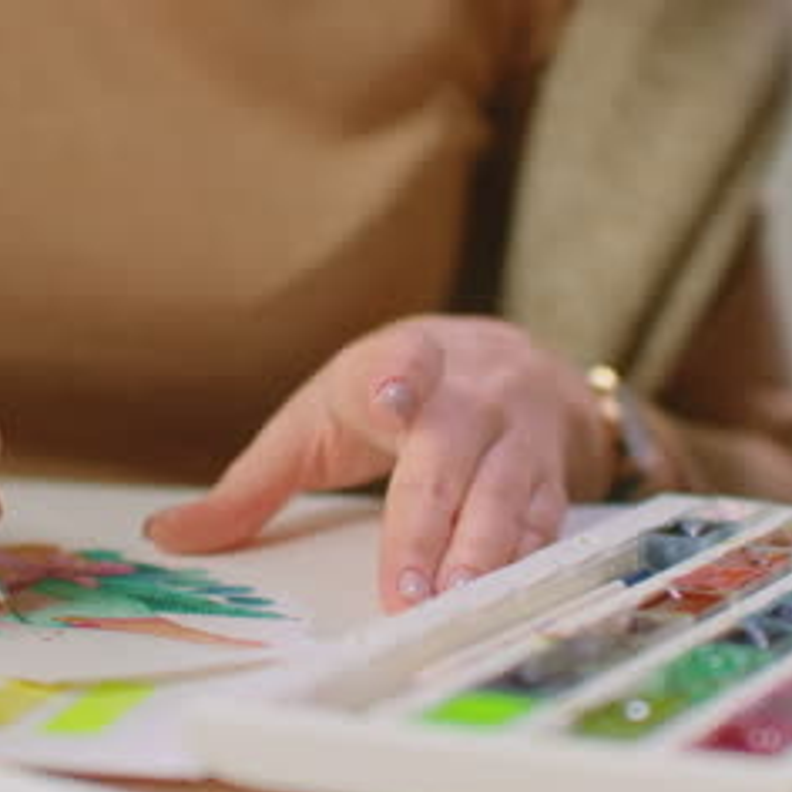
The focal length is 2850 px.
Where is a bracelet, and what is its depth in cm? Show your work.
Location: (625, 434)
Opposite edges: (602, 364), (646, 495)
Size in the image = √((646 − 602)² + (495 − 364)²) = 138 px
Physical size ≈ 4.0 cm
Distance = focal length × physical size ÷ size in the image = 2850 × 4.0 ÷ 138 = 82.6 cm
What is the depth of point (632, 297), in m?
0.920
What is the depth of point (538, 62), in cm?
95.0
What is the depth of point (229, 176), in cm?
86.3
